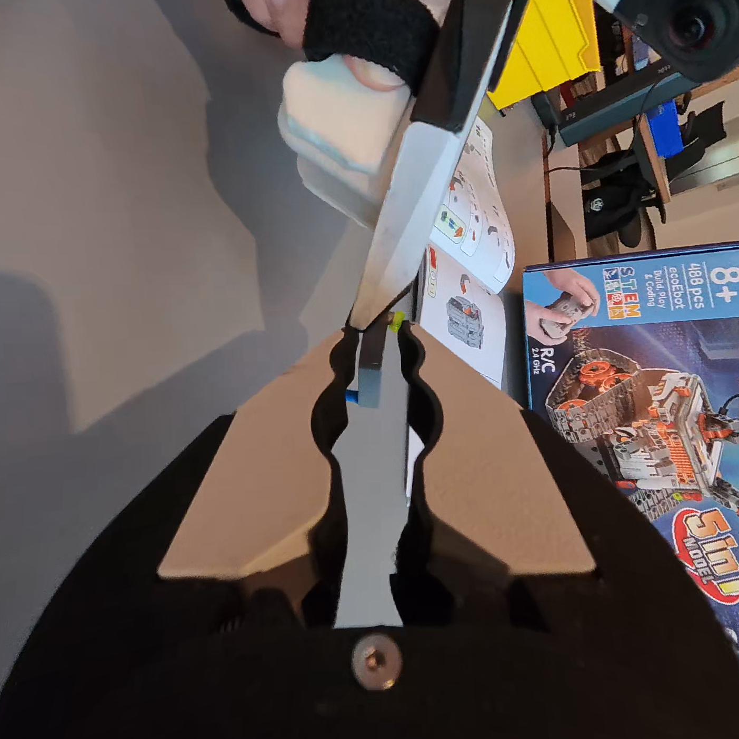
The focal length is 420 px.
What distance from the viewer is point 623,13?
0.512ft

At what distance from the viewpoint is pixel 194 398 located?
167 millimetres

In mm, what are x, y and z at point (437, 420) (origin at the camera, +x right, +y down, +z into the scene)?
(15, 11, 93)

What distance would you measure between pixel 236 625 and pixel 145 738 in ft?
0.06

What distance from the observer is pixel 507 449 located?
85 millimetres

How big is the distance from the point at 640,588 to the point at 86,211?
7.25 inches

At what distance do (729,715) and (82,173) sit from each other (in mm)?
204

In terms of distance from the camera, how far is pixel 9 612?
0.12 m

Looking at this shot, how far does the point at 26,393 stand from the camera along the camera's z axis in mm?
130

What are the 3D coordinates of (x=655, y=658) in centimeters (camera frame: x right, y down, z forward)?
(3.6, 3.7, 5.3)

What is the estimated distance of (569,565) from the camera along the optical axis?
2.50 inches

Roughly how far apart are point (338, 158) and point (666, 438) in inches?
12.55

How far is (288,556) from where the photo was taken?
2.65 inches

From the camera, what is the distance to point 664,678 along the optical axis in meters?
0.05

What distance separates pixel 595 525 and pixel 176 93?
215 millimetres

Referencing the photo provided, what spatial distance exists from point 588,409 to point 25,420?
1.143 feet

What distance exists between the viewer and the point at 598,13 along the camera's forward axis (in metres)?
2.26

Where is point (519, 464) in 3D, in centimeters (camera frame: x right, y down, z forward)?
(2.9, 1.8, 8.1)
